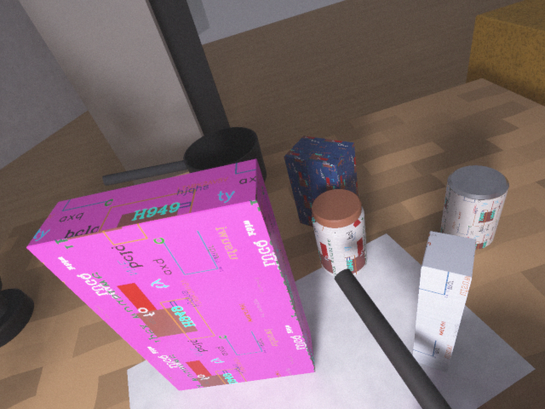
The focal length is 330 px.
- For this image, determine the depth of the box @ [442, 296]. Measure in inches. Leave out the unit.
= 12.1
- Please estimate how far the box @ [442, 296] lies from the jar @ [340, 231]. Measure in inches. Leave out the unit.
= 6.5
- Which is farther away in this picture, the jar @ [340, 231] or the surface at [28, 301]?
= surface at [28, 301]
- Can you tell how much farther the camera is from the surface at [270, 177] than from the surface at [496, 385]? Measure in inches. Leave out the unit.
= 15.6
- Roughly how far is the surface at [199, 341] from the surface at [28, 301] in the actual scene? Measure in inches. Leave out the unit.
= 17.7
